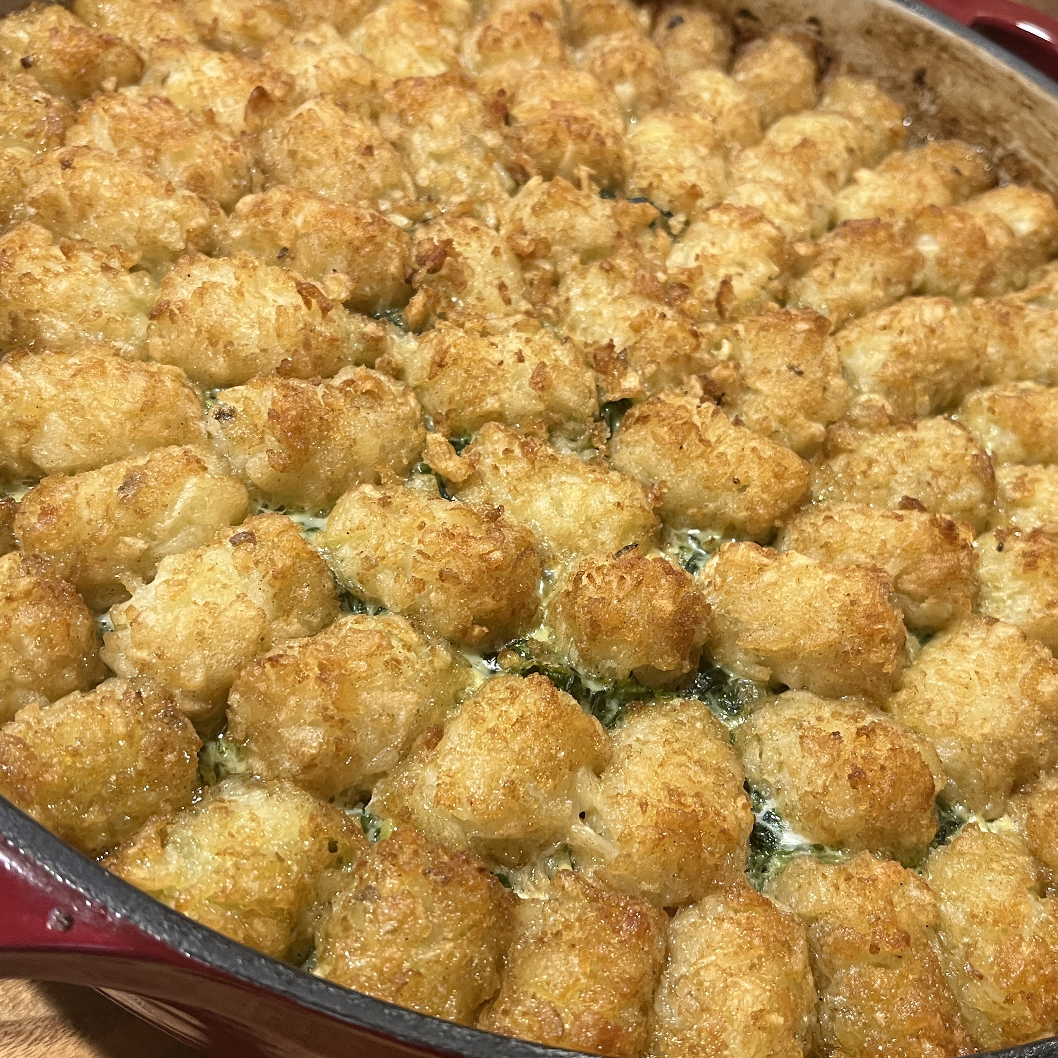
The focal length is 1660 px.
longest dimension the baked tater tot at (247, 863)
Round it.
About 3 cm.
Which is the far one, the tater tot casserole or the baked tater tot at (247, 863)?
The tater tot casserole.
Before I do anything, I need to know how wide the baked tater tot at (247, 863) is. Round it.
About 2 cm.
